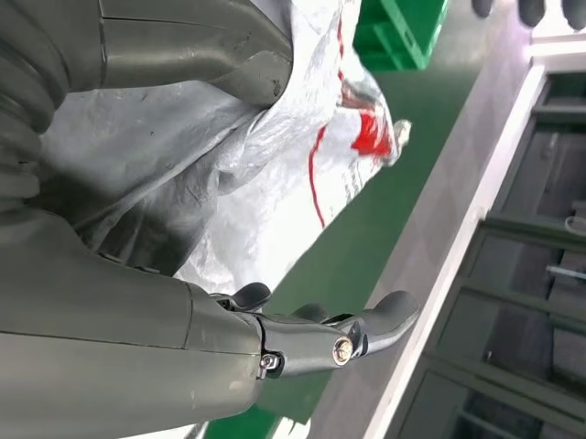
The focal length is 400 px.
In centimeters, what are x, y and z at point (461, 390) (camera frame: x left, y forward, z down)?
(-99.3, 224.8, 100.2)

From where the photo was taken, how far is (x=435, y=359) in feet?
7.791

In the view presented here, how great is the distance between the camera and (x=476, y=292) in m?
2.474

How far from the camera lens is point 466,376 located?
7.430 feet

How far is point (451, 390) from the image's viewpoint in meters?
2.265

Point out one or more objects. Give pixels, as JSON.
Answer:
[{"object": "package", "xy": [287, 183]}]

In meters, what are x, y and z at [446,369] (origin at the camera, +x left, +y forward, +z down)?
(-0.928, 2.322, 0.910)

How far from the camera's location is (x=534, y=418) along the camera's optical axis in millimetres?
2036

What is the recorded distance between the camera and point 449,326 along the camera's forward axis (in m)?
2.459

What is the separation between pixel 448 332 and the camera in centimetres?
244.1

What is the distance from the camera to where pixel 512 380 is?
2143mm
